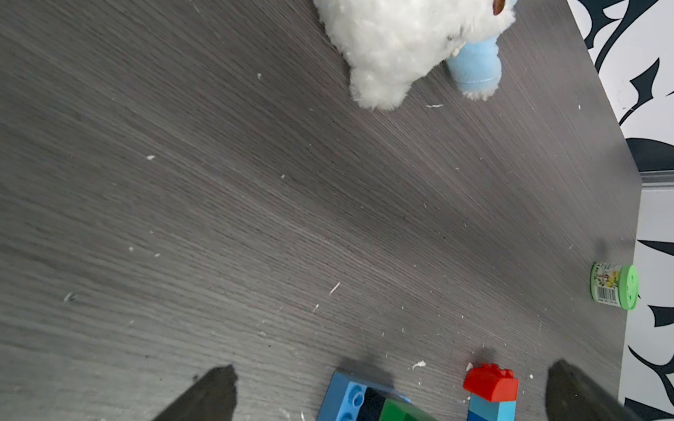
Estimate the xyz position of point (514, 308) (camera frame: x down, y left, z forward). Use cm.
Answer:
(10.7, -21.0, 37.6)

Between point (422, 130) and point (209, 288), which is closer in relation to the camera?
point (209, 288)

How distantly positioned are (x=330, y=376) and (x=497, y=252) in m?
0.223

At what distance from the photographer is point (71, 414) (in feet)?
0.559

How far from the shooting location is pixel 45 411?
0.166 metres

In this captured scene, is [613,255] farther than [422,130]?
Yes

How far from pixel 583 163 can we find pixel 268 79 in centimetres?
52.6

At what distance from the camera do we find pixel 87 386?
0.173 meters

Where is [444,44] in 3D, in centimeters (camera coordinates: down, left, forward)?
(-9.7, -6.7, 20.0)

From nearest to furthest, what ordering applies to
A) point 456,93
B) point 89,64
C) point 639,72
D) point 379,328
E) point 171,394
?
1. point 89,64
2. point 171,394
3. point 379,328
4. point 456,93
5. point 639,72

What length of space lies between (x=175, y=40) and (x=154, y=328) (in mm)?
137

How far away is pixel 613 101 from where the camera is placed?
2.012ft

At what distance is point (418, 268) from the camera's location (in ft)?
0.944

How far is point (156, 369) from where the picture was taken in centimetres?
18.7

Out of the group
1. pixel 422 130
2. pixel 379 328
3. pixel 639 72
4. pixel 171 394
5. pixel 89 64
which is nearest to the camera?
pixel 89 64

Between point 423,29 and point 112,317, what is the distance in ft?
0.674

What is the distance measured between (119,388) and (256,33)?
0.186 meters

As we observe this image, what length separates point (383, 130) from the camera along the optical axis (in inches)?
10.38

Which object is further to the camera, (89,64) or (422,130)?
(422,130)

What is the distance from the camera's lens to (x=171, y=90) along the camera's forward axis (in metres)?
0.187

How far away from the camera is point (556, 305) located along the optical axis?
1.436 feet

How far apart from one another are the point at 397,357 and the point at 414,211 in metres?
0.112

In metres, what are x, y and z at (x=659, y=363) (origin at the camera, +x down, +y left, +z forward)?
(0.292, -0.653, 0.612)
